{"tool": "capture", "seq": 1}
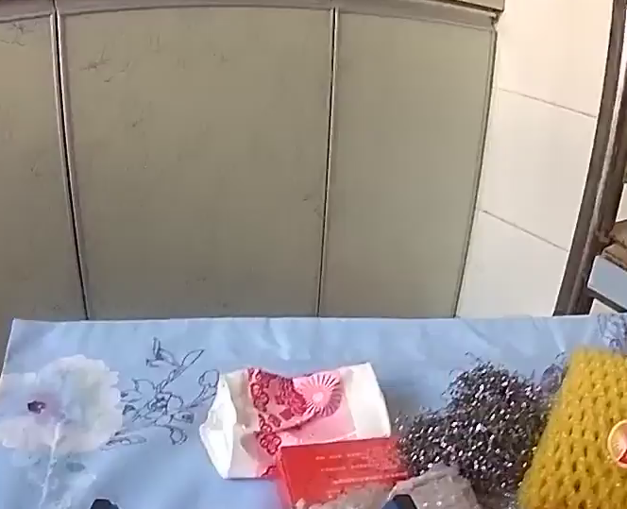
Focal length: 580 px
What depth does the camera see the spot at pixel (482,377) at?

Roughly 24.7 cm

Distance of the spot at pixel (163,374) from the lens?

Roughly 33.3 cm

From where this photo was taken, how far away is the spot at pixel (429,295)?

Roughly 118.0 cm

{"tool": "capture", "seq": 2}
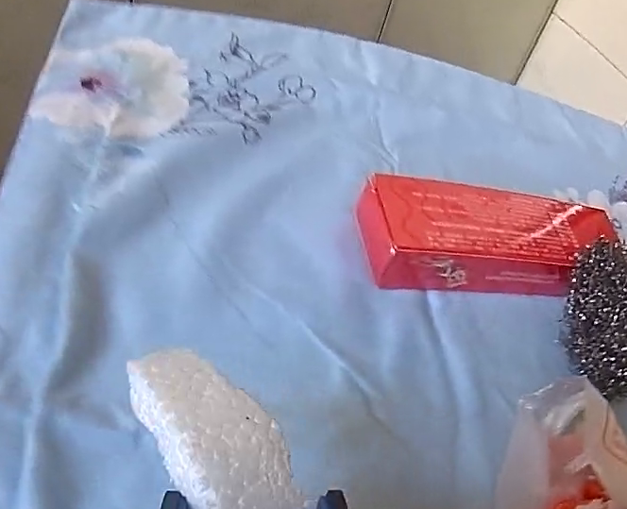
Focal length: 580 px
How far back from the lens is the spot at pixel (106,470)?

Roughly 15.9 cm

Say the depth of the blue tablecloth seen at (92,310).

Roughly 19.3 cm

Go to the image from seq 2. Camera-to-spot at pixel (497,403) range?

Roughly 21.4 cm

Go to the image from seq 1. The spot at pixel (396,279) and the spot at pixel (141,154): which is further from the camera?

The spot at pixel (396,279)

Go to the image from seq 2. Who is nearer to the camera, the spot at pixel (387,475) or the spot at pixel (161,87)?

The spot at pixel (387,475)

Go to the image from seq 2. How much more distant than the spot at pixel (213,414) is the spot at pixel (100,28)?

Roughly 18.4 cm

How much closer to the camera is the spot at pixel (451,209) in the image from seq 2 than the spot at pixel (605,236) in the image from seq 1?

28.7 cm

